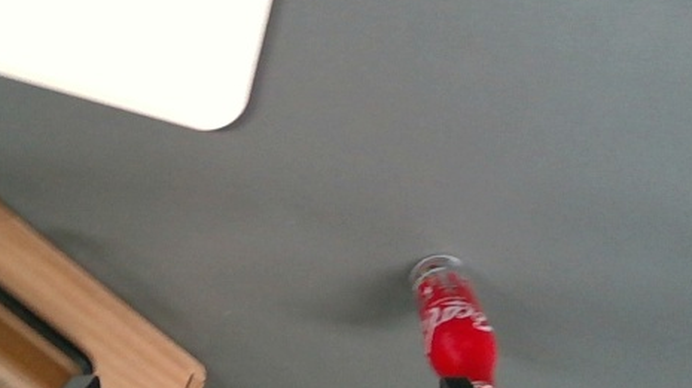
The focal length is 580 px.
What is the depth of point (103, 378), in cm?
47.0
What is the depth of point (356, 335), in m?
0.560
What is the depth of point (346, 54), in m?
0.472
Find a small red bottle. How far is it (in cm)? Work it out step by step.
Position in the image: (457, 332)
Opposite edges: (424, 349), (494, 336)
Size in pixels = sqrt((494 - 424)**2 + (349 - 336)**2) = 71 px
Real size ~ 5.2 cm
Depth = focal length * real size / size in pixels = 580 * 5.2 / 71 = 42.5 cm
